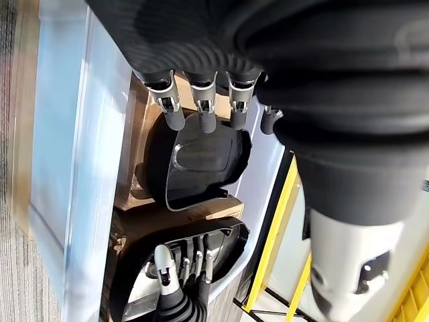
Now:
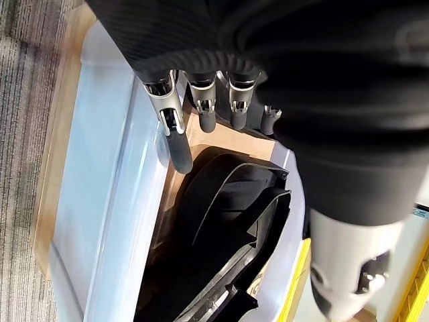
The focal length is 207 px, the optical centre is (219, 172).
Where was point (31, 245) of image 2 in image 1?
[8, 213]
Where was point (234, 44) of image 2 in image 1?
on the gripper
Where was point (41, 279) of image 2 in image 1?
[24, 244]
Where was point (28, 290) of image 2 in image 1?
[12, 256]
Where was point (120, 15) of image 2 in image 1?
on the gripper
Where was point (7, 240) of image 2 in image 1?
out of view
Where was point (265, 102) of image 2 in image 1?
on the gripper
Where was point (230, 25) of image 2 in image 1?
on the gripper
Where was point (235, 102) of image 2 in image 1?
on the gripper
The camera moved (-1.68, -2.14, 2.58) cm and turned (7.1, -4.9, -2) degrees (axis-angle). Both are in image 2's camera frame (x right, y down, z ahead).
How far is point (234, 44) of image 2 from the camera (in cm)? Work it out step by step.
Match in image 1: it moves with the camera, so can't triangulate
Depth by eye ≈ 6.1 cm
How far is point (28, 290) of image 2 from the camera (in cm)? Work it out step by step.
Match in image 1: (12, 256)
Lens distortion: small
Without the rotation = (12, 256) rotated by (-7.1, 4.9, 2) degrees = (32, 272)
Shift in y = 272 − 290 = -18 px
Pixels from centre = 272 − 172 = 100 px
Depth = (focal length × move down − pixels from centre × move ahead) / shift = (207 × (-2.14) − 100 × 2.58) / (-18) = (-442.98 − 258) / (-18) = -700.98 / (-18) = 38.9 cm
